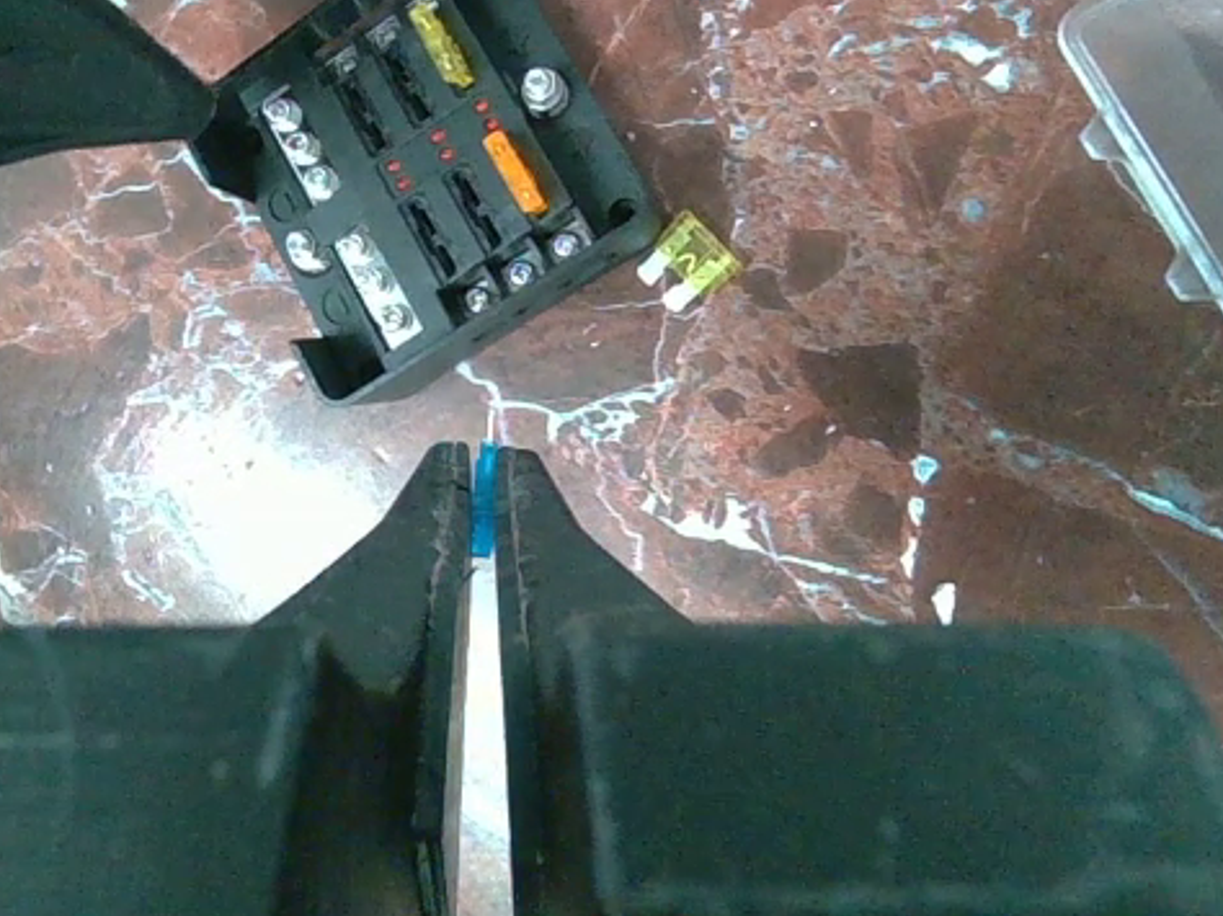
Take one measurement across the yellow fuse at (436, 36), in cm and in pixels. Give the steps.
Real size ~ 2.2 cm
Endpoints: (417, 3), (465, 86)
Apparent size = sqrt((465 - 417)**2 + (86 - 3)**2) = 96 px
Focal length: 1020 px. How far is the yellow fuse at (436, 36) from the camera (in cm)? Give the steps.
Depth = focal length * real size / apparent size = 1020 * 2.2 / 96 = 23.4 cm
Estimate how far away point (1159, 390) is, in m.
0.211
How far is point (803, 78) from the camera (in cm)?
23.4
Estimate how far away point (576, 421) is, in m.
0.247
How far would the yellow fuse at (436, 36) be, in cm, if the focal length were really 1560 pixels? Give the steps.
Depth = focal length * real size / apparent size = 1560 * 2.2 / 96 = 35.8 cm
